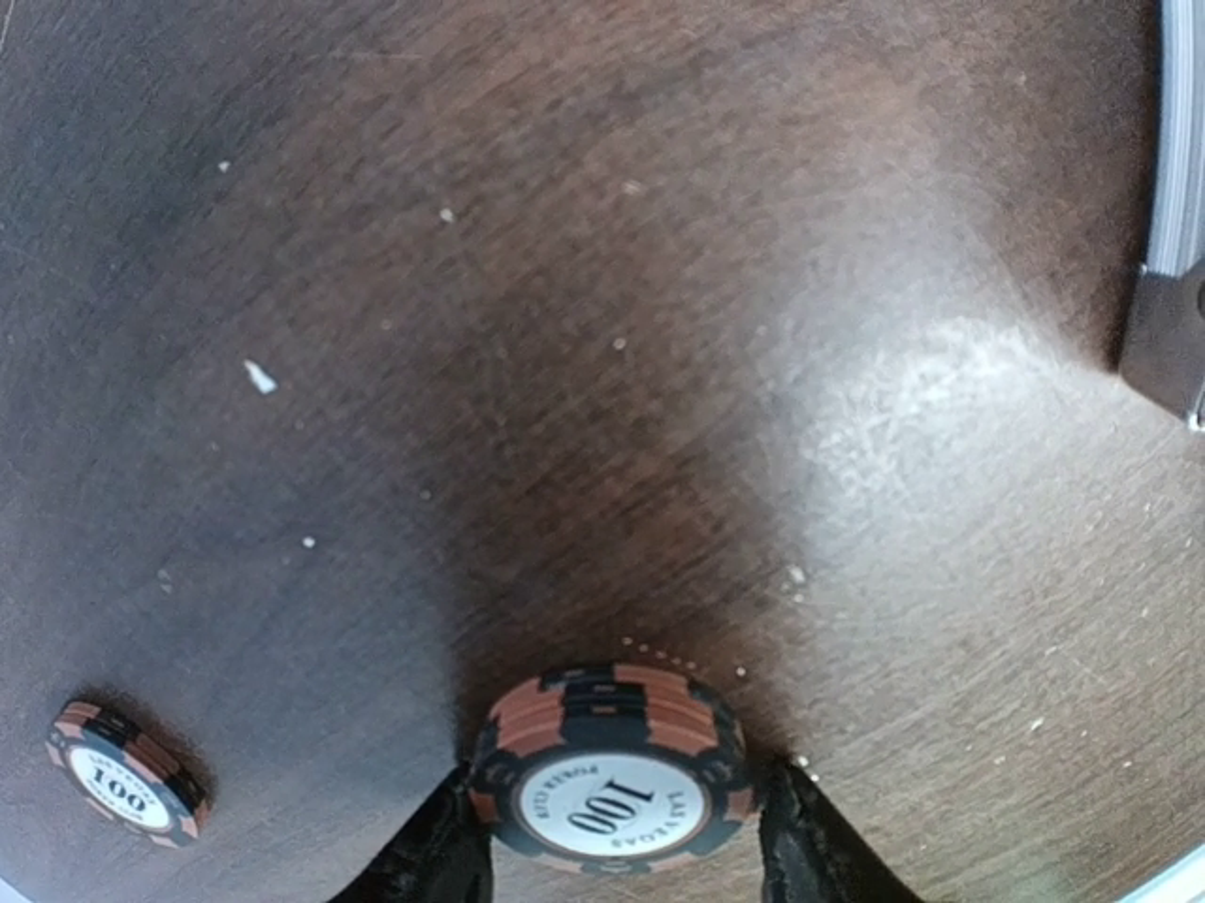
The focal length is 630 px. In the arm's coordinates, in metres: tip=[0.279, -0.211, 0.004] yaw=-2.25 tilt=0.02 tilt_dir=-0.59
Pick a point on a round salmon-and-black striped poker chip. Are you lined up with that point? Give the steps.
Round salmon-and-black striped poker chip: at (612, 776)
Spot straight below the gripper: (625, 798)
Error right in the image ≈ -0.001 m
Error up in the image ≈ 0.019 m
Image right, in the arm's axes = (cos(yaw), sin(yaw)) = (cos(-2.25), sin(-2.25)) = (-0.628, -0.778)
Image up, in the arm's axes = (-sin(yaw), cos(yaw)) = (0.778, -0.628)
Move = error right * image right + error up * image up = -0.001 * (-0.628, -0.778) + 0.019 * (0.778, -0.628) = (0.015, -0.011) m
Target = tip + move = (0.279, -0.211) + (0.015, -0.011) = (0.294, -0.222) m
Length of the move = sqrt(0.015^2 + (-0.011)^2) = 0.019 m
Lined up (within 0.02 m)? 0.019 < 0.02, so yes
